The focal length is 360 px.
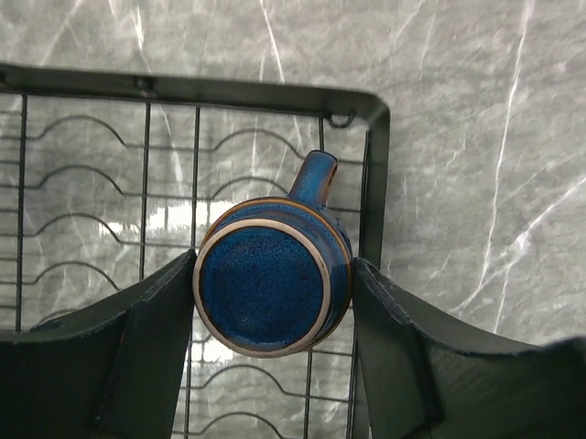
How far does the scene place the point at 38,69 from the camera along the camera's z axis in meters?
0.209

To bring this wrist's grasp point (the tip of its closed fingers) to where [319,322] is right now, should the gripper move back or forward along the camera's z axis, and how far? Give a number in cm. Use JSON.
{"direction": "back", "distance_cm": 3.0}

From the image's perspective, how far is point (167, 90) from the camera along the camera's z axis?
0.769ft

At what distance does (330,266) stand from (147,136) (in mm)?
219

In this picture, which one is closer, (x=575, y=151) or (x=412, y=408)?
(x=412, y=408)

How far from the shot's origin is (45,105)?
275 millimetres

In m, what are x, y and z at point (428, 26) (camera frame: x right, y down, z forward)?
(0.109, -0.156, 0.283)

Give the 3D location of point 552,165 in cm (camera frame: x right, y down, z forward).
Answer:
(21.2, -4.5, 28.8)

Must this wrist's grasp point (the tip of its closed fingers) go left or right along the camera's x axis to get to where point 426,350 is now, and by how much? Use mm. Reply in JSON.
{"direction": "right", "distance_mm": 31}

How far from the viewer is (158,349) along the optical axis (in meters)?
0.102

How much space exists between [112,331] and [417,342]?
64mm

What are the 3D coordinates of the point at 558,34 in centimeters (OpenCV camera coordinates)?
(21.4, -15.1, 28.5)

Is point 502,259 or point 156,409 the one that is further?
point 502,259

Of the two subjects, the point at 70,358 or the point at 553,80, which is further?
the point at 553,80

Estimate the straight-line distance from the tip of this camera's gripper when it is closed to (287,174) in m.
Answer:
0.146

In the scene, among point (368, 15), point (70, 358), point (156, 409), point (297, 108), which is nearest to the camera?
point (70, 358)

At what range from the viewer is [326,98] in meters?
0.231

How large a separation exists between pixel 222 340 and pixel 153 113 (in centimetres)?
21.8

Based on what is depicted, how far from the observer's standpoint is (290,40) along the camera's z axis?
282 mm

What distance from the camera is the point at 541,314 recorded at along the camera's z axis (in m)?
0.291

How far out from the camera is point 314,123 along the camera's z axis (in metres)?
0.283

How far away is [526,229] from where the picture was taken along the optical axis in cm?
28.9

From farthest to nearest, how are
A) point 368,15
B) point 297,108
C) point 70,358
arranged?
1. point 368,15
2. point 297,108
3. point 70,358

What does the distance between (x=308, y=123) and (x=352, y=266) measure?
16.9cm

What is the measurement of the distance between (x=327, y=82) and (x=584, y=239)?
9.67 inches

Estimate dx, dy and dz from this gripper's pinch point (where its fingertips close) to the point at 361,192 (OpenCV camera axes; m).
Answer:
(0.061, -0.041, 0.135)

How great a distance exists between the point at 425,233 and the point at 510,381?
254mm
